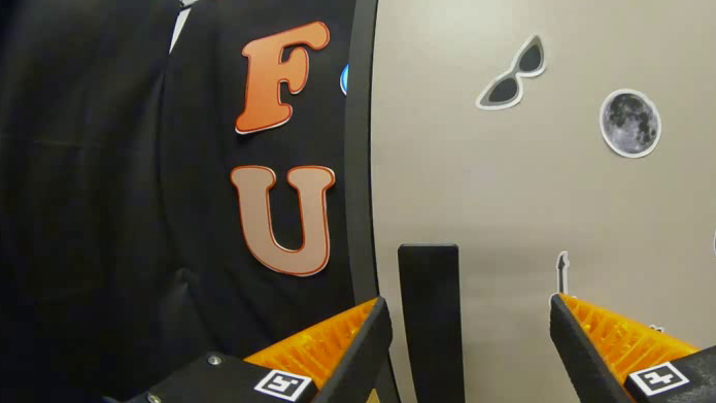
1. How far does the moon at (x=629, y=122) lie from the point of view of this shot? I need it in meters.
Estimated at 0.147 meters.
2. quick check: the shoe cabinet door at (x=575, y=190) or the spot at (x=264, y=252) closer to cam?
The shoe cabinet door at (x=575, y=190) is nearer.
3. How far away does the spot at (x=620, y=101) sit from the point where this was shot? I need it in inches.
Its depth is about 5.8 inches.
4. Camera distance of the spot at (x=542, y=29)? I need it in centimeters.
The spot at (x=542, y=29) sits about 15.9 centimeters away.
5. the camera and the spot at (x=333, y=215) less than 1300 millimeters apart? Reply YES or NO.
YES
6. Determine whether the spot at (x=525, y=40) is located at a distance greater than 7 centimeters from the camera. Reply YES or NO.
YES
